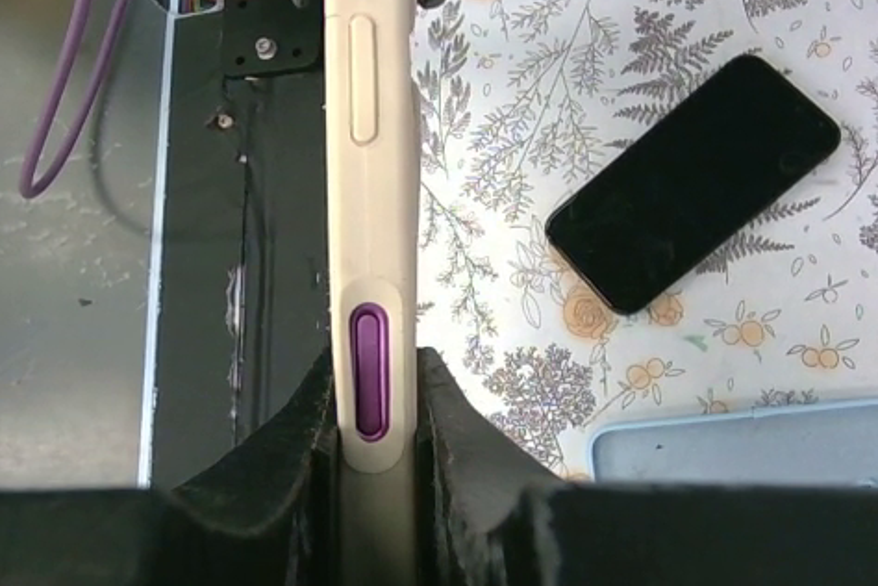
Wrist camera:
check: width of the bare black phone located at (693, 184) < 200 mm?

yep

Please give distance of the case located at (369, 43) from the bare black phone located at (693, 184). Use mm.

329 mm

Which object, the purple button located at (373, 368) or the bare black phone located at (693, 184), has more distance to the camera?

the bare black phone

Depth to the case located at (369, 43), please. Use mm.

101 mm

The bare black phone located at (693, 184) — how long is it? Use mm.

148 mm

